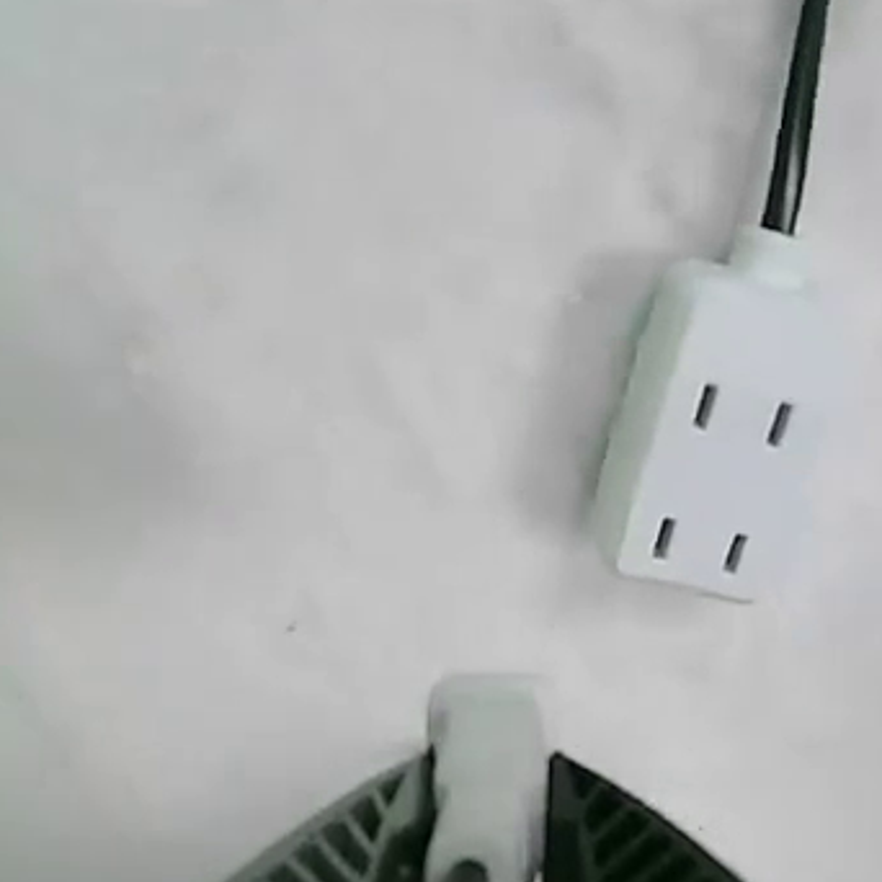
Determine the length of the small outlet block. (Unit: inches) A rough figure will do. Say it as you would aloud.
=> Two inches.
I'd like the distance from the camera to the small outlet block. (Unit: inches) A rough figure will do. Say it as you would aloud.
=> Seven inches.
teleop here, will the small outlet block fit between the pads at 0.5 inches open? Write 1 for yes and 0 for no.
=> 0
